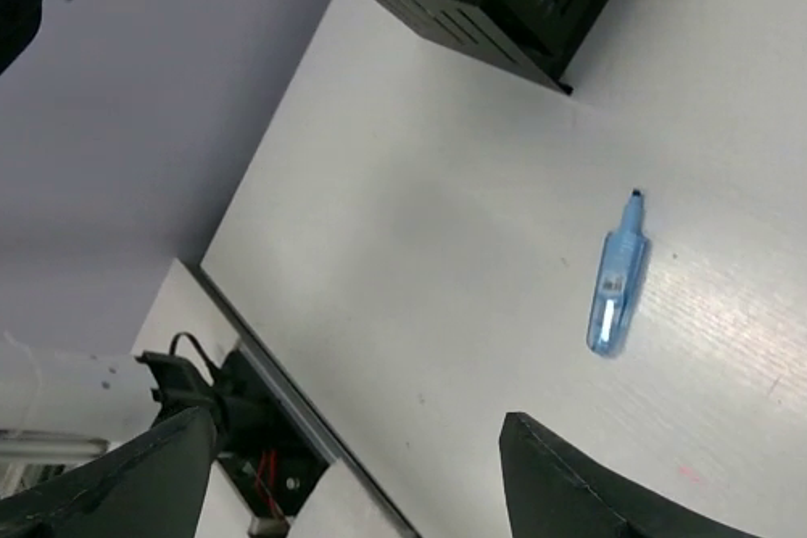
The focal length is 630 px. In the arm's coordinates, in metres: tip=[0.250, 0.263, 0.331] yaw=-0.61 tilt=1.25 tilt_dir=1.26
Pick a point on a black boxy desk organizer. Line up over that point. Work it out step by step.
Black boxy desk organizer: pixel (519, 16)
Going straight down, the gripper lands at: (719, 479)
Gap right in the image ≈ -0.060 m
Gap up in the image ≈ 0.301 m
Image right, in the arm's axes = (cos(yaw), sin(yaw)) = (cos(-0.61), sin(-0.61)) = (0.820, -0.573)
Image up, in the arm's axes = (-sin(yaw), cos(yaw)) = (0.573, 0.820)
Move = gap right × image right + gap up × image up = -0.060 × (0.820, -0.573) + 0.301 × (0.573, 0.820) = (0.123, 0.281) m
New position = tip + move = (0.250, 0.263) + (0.123, 0.281) = (0.373, 0.544) m
Length of the move = √(0.123² + 0.281²) = 0.307 m
Lined up already (within 0.02 m)? 0.307 ≥ 0.02, so no
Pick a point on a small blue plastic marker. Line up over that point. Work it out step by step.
Small blue plastic marker: pixel (624, 244)
Going straight down, the gripper lands at: (719, 479)
Gap right in the image ≈ -0.034 m
Gap up in the image ≈ 0.154 m
Image right, in the arm's axes = (cos(yaw), sin(yaw)) = (cos(-0.61), sin(-0.61)) = (0.820, -0.573)
Image up, in the arm's axes = (-sin(yaw), cos(yaw)) = (0.573, 0.820)
Move = gap right × image right + gap up × image up = -0.034 × (0.820, -0.573) + 0.154 × (0.573, 0.820) = (0.060, 0.146) m
New position = tip + move = (0.250, 0.263) + (0.060, 0.146) = (0.310, 0.409) m
Length of the move = √(0.060² + 0.146²) = 0.158 m
Lined up already (within 0.02 m)? 0.158 ≥ 0.02, so no
